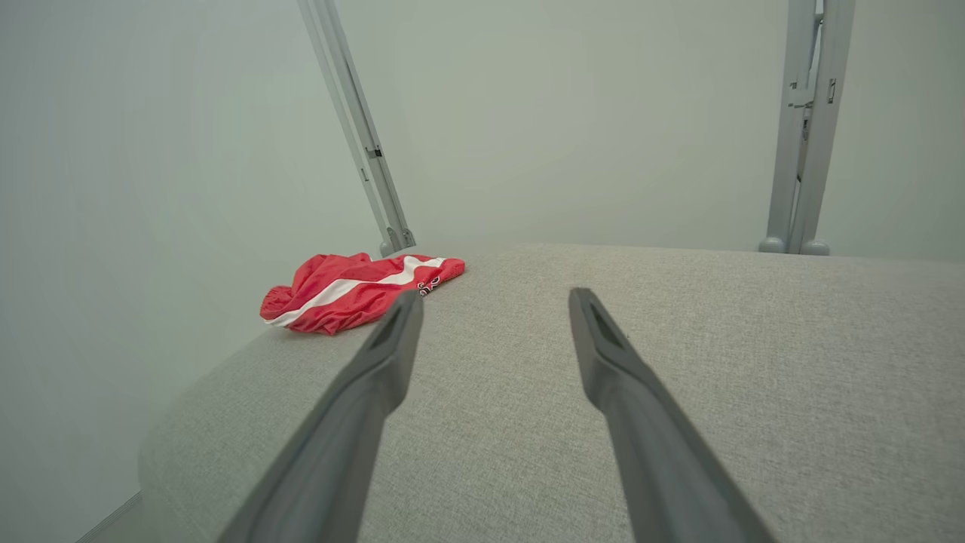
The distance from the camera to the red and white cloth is 46.0 cm.
